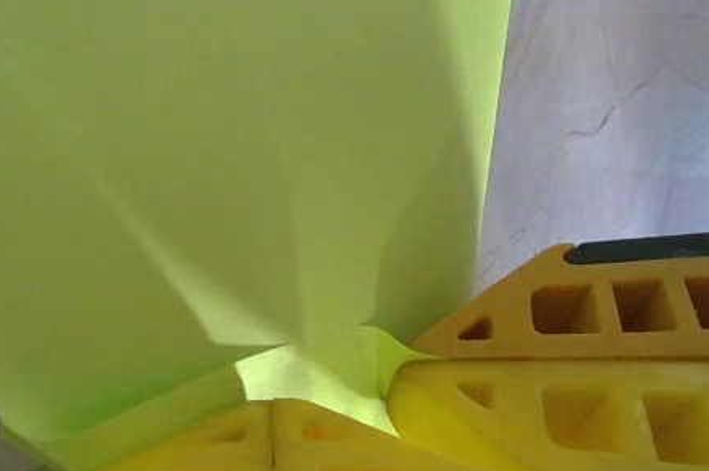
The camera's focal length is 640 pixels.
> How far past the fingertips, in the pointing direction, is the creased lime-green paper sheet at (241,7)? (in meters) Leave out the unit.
0.014
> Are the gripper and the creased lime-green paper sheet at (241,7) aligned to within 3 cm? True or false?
false
